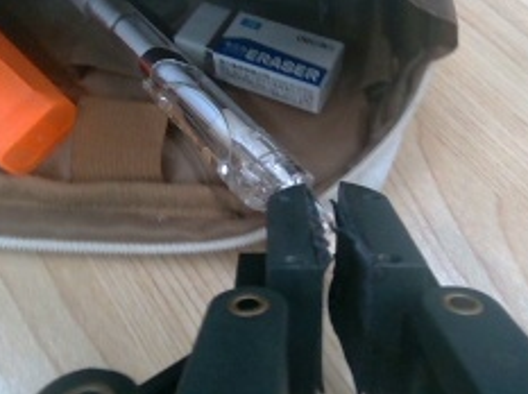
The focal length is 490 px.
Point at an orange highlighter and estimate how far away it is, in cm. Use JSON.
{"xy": [14, 112], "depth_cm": 11.9}
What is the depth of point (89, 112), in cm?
13.2
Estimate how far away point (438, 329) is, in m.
0.063
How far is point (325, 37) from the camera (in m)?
0.137
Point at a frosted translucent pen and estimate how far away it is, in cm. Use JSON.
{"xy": [254, 166], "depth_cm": 9.4}
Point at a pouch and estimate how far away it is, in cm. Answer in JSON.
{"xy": [125, 195], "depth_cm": 12.8}
